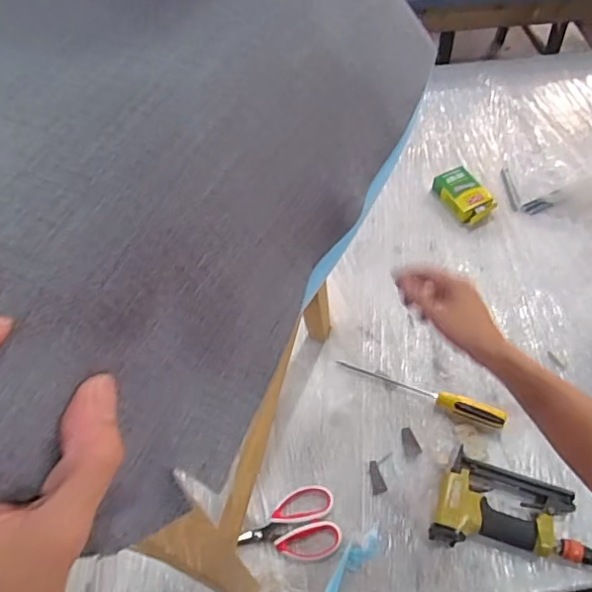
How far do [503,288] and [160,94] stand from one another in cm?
88.6

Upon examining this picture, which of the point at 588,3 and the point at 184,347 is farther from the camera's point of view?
the point at 588,3

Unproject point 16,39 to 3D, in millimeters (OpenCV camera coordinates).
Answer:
(-144, -134, 303)

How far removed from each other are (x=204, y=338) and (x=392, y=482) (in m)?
0.660

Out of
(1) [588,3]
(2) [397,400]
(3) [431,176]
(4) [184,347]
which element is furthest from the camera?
(1) [588,3]

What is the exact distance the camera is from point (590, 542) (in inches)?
29.95

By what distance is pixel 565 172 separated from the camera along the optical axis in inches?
44.93

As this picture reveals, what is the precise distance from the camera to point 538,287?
102.1cm

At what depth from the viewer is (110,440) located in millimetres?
219

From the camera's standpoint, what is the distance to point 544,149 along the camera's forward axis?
1212 millimetres

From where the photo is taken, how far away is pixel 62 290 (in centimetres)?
21.7

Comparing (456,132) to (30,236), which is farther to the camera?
(456,132)

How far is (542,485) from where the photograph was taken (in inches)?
31.49

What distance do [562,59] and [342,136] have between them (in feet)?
4.423

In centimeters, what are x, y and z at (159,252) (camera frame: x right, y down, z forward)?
(-5.6, -1.8, 23.9)

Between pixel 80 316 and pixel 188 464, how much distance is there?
0.081 m

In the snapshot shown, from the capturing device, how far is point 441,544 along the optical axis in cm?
78.1

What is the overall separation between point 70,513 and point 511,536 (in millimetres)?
731

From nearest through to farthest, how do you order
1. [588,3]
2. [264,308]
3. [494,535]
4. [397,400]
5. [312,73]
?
[264,308] → [312,73] → [494,535] → [397,400] → [588,3]

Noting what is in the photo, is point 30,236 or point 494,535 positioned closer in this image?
point 30,236

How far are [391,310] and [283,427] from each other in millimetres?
288

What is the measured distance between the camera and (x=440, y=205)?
1137 mm

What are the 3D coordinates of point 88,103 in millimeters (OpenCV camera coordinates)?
(-95, -89, 267)
